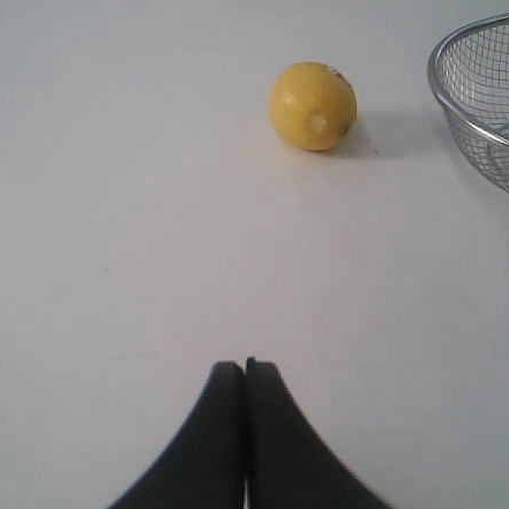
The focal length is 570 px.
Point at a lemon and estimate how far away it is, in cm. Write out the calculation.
Position in the image: (313, 106)
Edges: (313, 62), (313, 150)
Apparent size = 150 - 62 = 88 px
Physical size: about 5.6 cm
Depth = focal length * physical size / apparent size = 570 * 5.6 / 88 = 36.3 cm
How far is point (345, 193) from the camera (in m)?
0.38
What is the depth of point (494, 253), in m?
0.33
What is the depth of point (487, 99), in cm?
41.5
